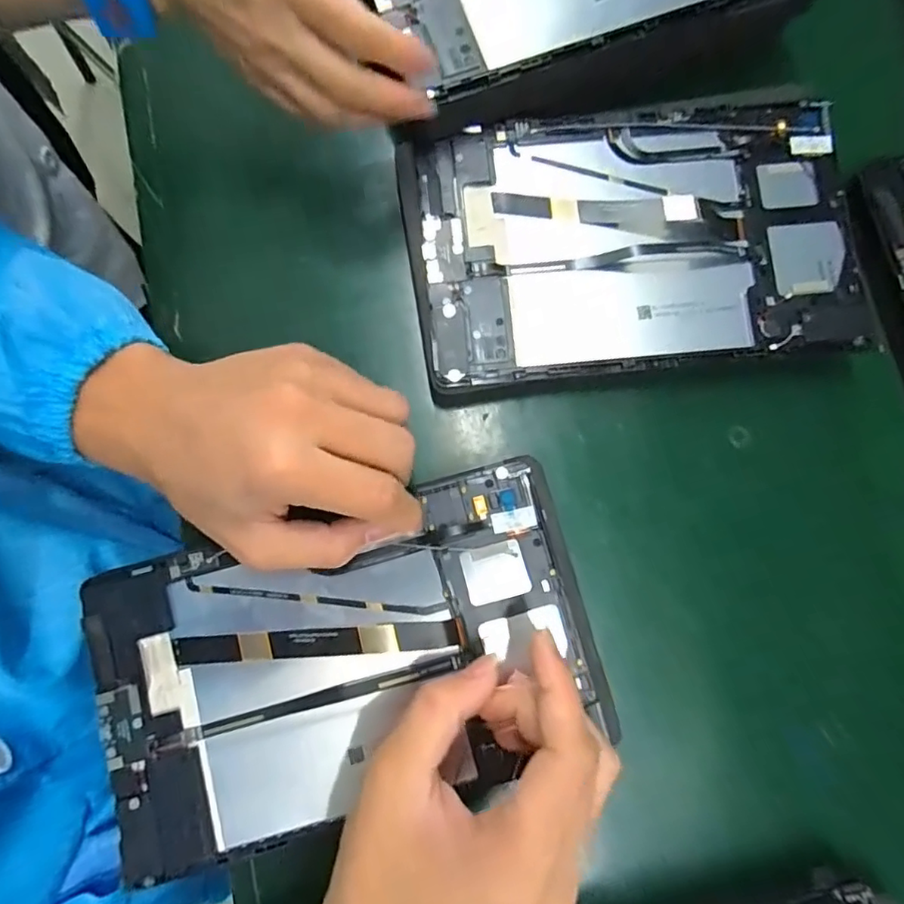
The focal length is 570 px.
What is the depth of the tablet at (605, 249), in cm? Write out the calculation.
Edge pixels: (410, 270), (846, 209)
Physical size ≈ 24.8 cm
Size in pixels = √((846 − 410)² + (270 − 209)²) = 440 px
Depth = focal length × physical size / size in pixels = 570 × 24.8 / 440 = 32.1 cm
